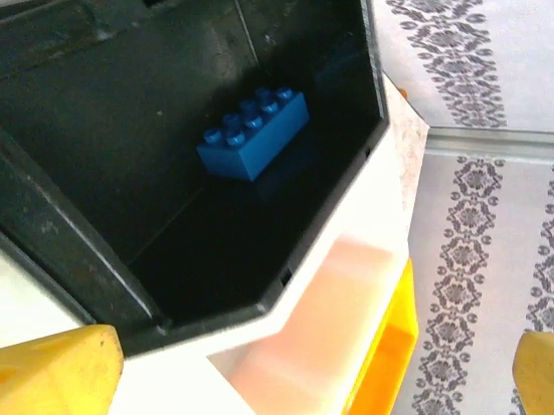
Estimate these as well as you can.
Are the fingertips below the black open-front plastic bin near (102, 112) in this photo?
Yes.
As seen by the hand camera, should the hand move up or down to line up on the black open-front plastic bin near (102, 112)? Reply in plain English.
To point right at the black open-front plastic bin near (102, 112), the image-frame shift for the gripper is up.
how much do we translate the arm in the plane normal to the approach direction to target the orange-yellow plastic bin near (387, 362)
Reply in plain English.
Along its own axes, the gripper should go toward the orange-yellow plastic bin near (387, 362) by 2.6 inches to the right and 8.8 inches down.
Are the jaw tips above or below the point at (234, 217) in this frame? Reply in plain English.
In the frame, the jaw tips are below the point at (234, 217).
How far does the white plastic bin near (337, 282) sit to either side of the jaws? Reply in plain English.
The left/right gap between the gripper fingers and the white plastic bin near (337, 282) measures 0.6 inches to the right.
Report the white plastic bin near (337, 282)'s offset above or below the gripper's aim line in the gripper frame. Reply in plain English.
The up/down move of the end effector in its own frame that lines it up with the white plastic bin near (337, 282) is 4.5 inches down.
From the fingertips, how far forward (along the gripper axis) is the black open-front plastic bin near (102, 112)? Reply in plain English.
Only counting the approach direction, the black open-front plastic bin near (102, 112) is forward of the fingertip plane by 3.7 inches.
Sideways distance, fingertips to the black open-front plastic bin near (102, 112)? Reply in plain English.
Relative to the jaws, the side-to-side position of the black open-front plastic bin near (102, 112) is 3.6 inches to the left.
